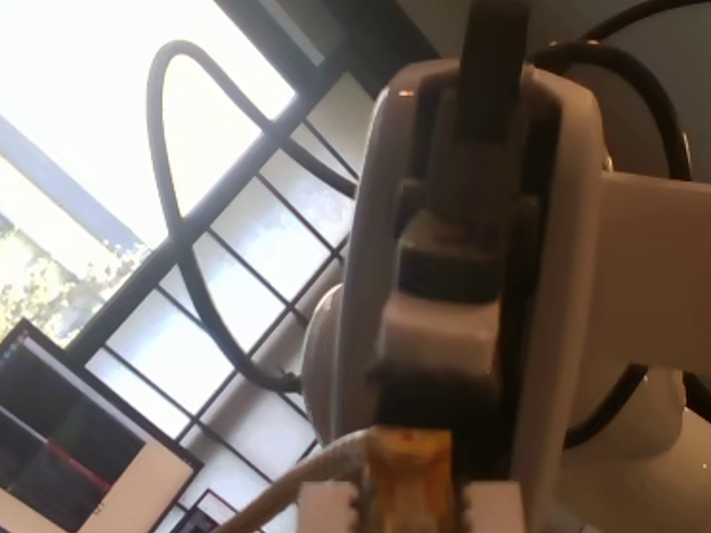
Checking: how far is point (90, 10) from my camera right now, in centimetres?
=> 281.7 centimetres.
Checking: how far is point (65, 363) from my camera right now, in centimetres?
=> 197.4 centimetres.
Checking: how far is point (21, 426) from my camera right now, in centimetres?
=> 191.6 centimetres.
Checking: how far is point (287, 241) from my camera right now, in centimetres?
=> 321.6 centimetres.
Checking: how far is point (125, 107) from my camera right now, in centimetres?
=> 288.2 centimetres.
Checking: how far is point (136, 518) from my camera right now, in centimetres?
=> 205.3 centimetres.
